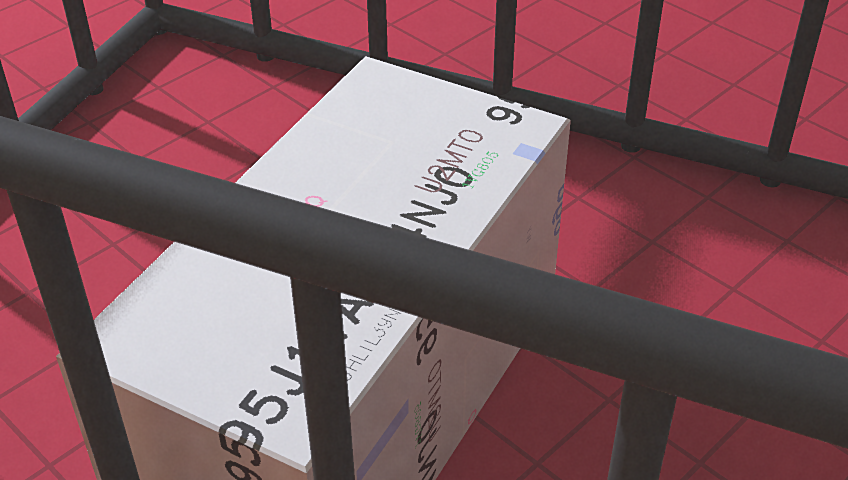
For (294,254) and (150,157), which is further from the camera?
(150,157)

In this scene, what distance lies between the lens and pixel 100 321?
0.835 ft

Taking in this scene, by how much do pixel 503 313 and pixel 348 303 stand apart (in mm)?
115

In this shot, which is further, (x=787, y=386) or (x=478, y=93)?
(x=478, y=93)

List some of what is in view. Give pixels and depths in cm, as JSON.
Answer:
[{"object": "box", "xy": [406, 373], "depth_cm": 25.8}]

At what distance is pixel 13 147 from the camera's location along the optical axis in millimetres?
170

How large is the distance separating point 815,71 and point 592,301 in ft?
1.102

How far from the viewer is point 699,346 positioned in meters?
0.140

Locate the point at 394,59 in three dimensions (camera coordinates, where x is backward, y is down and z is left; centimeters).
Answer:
(-43.2, -6.7, 1.1)

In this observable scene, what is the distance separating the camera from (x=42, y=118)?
40.9 cm

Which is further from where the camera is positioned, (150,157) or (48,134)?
(150,157)

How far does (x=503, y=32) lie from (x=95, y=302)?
163 millimetres

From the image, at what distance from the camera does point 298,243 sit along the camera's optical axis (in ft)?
0.511

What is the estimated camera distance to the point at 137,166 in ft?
0.542

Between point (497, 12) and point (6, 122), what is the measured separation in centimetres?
24.6

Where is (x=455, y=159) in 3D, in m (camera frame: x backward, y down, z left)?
(-0.296, -0.021, -0.008)

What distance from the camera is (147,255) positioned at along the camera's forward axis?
1.219 feet

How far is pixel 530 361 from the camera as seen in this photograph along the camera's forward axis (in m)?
0.338
